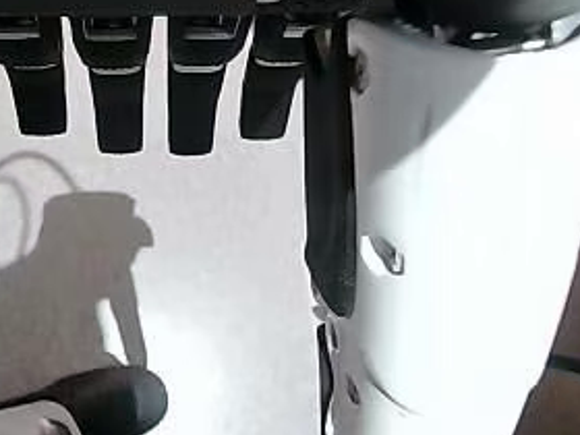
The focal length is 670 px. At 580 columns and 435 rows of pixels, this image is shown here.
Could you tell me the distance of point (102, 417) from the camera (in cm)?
46.5

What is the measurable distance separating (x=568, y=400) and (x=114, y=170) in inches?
15.88

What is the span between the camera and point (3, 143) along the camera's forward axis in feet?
1.602

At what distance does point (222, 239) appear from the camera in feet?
1.719

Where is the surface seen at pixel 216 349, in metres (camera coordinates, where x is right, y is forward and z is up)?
(-0.057, 0.509, -0.100)

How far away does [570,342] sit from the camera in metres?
0.579

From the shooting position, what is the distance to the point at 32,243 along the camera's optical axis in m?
0.483

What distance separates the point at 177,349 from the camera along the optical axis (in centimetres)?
50.0

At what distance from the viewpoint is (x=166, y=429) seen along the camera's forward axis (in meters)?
0.489

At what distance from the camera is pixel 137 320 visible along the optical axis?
496 mm

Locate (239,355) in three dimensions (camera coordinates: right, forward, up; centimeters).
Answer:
(-4.0, 51.2, -10.4)

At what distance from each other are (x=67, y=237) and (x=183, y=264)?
9.2 cm

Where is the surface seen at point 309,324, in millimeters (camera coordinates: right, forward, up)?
(12, 530, -82)

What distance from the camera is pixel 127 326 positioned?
1.617ft
